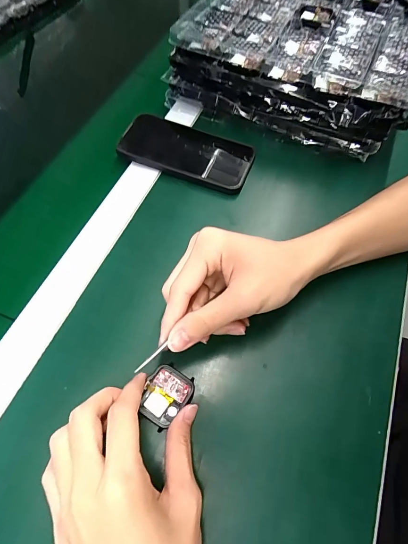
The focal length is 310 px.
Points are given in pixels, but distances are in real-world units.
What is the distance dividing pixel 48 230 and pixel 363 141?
1.732 feet

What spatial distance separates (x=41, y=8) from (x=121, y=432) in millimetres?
762

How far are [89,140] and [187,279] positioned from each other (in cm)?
37.1

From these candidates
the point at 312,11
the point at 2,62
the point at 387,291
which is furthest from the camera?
the point at 2,62

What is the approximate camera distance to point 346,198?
414mm

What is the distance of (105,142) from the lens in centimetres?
49.6

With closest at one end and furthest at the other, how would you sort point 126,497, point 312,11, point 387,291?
point 126,497 → point 387,291 → point 312,11

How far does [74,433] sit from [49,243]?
0.478 meters

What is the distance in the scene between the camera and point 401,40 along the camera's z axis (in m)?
0.401

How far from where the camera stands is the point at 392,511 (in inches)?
14.92

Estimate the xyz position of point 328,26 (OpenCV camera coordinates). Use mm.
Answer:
(150, -294, 397)

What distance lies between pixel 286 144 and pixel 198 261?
0.263 m

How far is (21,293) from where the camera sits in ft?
1.986

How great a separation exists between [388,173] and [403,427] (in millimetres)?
344

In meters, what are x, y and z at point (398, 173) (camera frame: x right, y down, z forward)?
(0.239, -0.119, 0.396)

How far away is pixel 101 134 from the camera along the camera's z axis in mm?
489

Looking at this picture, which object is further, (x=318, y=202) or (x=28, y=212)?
(x=28, y=212)

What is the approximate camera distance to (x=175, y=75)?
418 mm

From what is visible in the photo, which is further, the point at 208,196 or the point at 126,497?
the point at 208,196

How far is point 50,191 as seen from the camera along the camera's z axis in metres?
0.545

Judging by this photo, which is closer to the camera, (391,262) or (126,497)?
(126,497)

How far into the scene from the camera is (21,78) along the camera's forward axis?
55.6cm

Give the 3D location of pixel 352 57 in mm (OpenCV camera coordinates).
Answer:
(170, -244, 377)
